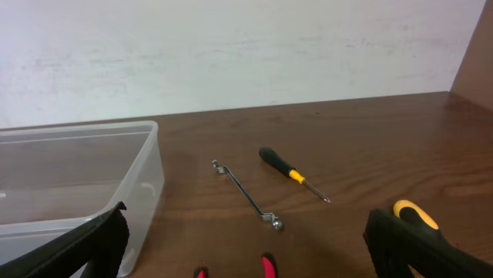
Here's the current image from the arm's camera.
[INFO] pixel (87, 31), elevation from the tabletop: 20.5 centimetres
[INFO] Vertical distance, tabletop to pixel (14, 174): 3.9 centimetres
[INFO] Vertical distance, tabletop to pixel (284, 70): 8.8 centimetres
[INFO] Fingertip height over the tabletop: 17.1 centimetres
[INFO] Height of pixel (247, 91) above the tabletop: 4.4 centimetres
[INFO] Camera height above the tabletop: 24.8 centimetres
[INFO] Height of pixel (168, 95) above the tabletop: 5.3 centimetres
